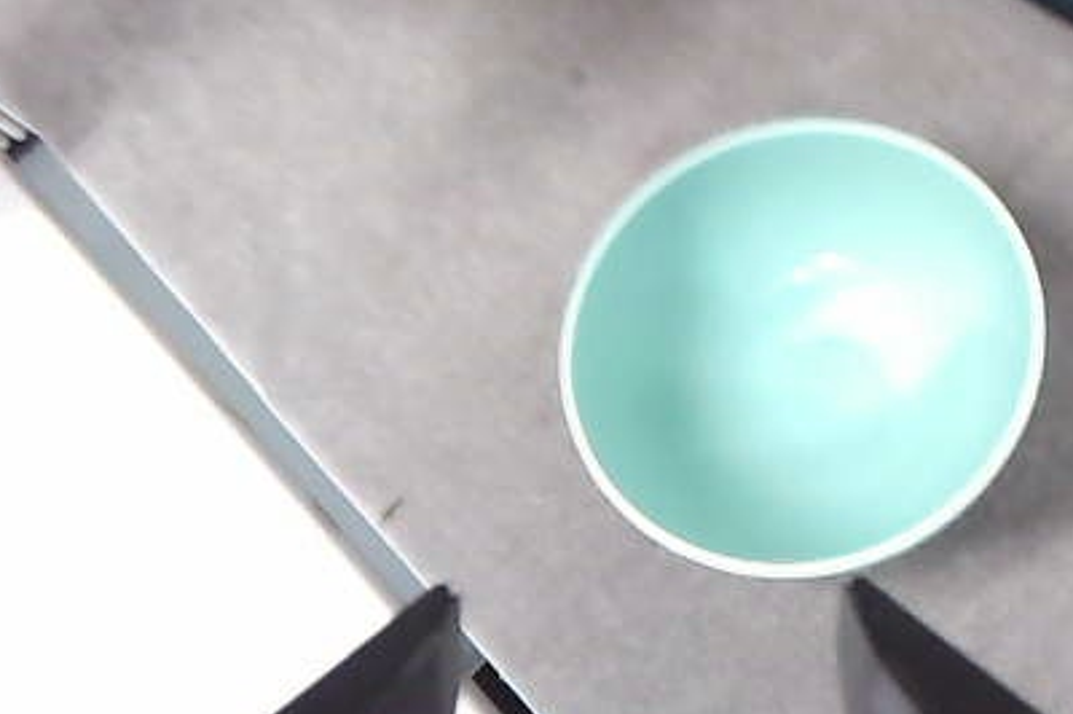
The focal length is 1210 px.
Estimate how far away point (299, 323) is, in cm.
41.4
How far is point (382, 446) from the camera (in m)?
0.386
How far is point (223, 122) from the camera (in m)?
0.461
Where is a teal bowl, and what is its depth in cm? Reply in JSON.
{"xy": [803, 323], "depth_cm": 35.5}
